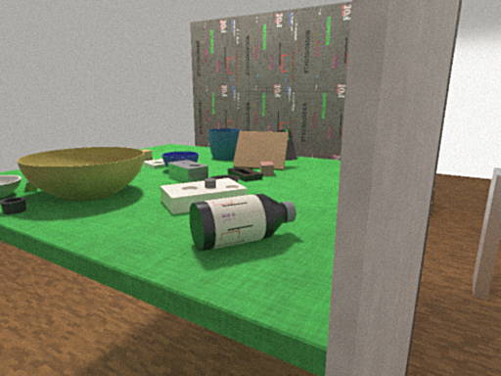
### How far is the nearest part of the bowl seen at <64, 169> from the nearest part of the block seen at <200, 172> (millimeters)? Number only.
84

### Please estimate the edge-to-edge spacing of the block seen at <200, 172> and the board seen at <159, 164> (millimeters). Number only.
103

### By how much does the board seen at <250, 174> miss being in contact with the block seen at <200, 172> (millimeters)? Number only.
67

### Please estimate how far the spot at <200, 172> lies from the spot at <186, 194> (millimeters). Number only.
191

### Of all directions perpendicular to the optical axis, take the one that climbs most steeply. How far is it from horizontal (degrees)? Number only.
75

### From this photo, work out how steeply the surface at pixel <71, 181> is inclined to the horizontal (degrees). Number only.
64

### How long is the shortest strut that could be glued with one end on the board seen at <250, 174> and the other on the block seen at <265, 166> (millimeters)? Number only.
13

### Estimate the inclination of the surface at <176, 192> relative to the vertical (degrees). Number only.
89

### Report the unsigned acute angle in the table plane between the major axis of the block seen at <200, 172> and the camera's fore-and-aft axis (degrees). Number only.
40

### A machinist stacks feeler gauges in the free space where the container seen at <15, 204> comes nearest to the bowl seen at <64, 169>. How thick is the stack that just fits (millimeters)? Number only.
26

